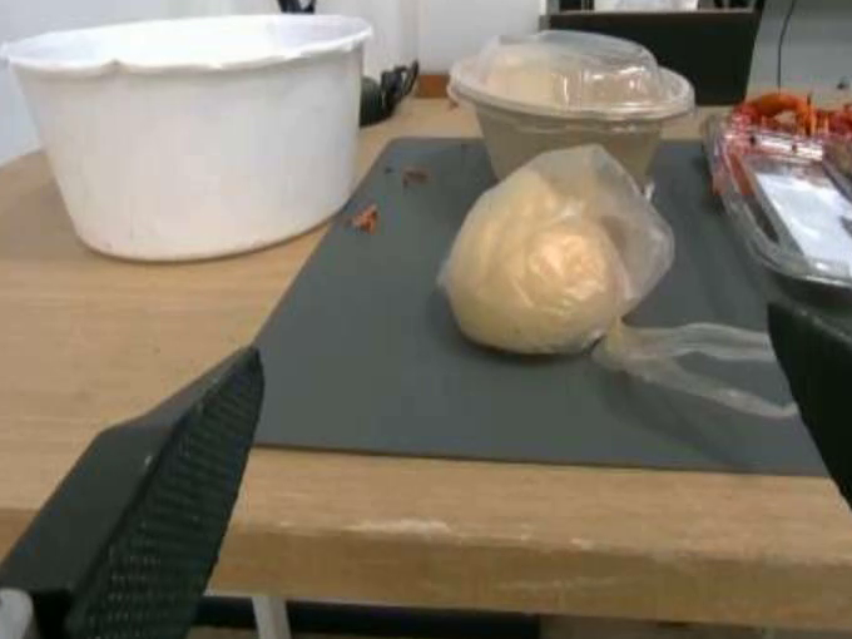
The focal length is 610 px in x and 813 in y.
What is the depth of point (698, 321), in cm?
28.8
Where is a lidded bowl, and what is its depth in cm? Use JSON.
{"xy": [569, 103], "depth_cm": 35.2}
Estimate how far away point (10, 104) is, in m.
0.851
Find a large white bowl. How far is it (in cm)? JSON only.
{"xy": [193, 130], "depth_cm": 33.1}
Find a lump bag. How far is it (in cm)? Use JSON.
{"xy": [543, 267], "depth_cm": 25.1}
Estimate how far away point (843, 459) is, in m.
0.095
